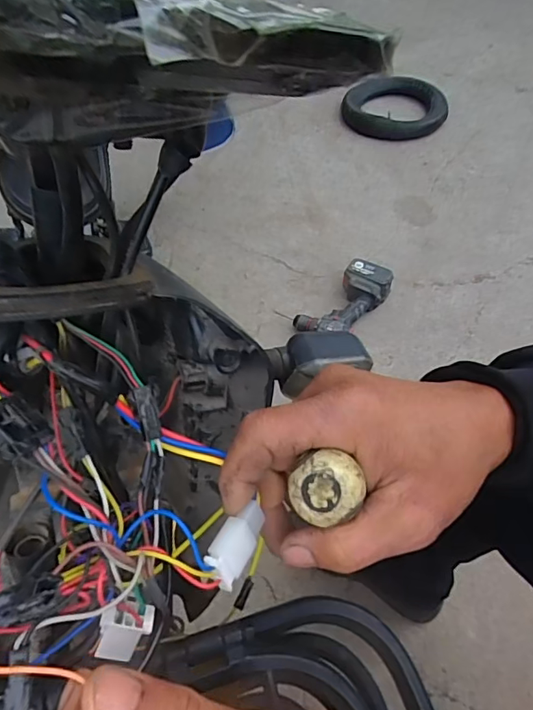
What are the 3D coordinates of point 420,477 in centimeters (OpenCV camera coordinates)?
(6.7, 5.3, 21.0)

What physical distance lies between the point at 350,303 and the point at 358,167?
0.601m

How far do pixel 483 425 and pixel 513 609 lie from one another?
71.9cm

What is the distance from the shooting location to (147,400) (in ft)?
0.709

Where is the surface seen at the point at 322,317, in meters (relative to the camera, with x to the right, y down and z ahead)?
(0.130, -0.087, 1.104)

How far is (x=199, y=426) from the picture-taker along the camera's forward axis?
26.7 centimetres

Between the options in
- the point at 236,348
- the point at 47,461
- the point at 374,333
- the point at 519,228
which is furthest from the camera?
the point at 519,228

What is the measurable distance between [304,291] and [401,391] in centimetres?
100.7

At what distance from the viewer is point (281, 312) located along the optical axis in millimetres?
1151

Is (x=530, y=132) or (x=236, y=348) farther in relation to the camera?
(x=530, y=132)

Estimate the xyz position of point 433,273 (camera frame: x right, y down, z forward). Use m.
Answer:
(0.424, -0.207, 1.220)

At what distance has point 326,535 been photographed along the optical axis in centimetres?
21.1

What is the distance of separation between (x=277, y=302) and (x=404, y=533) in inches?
39.77

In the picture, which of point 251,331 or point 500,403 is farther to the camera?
point 251,331

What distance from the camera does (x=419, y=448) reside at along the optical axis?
0.211 m

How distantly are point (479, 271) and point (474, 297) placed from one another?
89mm

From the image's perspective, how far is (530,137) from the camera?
1.564 m

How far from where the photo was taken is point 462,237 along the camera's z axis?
129.6cm

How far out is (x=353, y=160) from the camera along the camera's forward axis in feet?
4.939

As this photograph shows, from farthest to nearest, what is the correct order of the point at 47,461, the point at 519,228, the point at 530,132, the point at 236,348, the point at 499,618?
the point at 530,132
the point at 519,228
the point at 499,618
the point at 236,348
the point at 47,461

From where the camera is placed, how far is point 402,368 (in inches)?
41.42

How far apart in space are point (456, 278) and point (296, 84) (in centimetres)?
175.4
